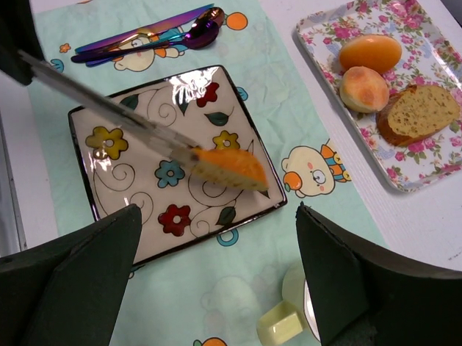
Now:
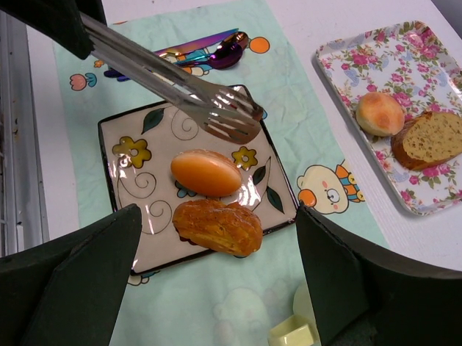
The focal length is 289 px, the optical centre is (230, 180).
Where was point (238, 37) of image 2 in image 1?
[213, 14]
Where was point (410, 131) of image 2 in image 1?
[395, 106]
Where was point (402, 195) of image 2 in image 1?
[388, 172]
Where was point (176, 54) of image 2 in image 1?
[148, 35]
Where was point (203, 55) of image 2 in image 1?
[178, 34]
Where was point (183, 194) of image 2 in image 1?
[164, 184]
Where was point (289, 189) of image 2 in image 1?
[274, 172]
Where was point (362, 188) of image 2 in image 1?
[348, 167]
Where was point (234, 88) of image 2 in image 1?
[211, 69]
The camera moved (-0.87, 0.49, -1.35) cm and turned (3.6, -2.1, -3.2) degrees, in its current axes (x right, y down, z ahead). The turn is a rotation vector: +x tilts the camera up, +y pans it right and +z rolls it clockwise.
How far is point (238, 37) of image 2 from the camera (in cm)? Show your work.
Same point in image 1: (213, 14)
Lens distortion: small
With the camera's turn undone = (213, 14) rotated by (-3.6, 2.1, 3.2) degrees = (232, 37)
Shift in x = 232 − 238 = -6 px, too small to triangulate
Depth by eye ≈ 43.2 cm
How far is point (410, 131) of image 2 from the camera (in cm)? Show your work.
Same point in image 1: (395, 106)
Lens distortion: small
With the camera's turn undone = (395, 106) rotated by (-3.6, 2.1, 3.2) degrees = (410, 133)
Shift in y = 133 − 131 = 2 px, too small to triangulate
Depth by eye ≈ 38.8 cm
